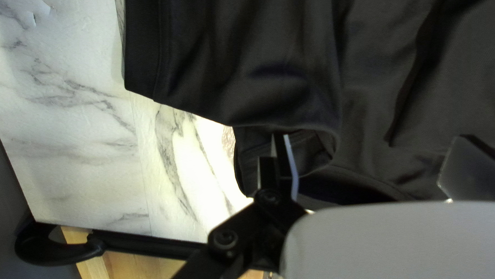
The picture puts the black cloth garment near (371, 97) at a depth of 219mm.
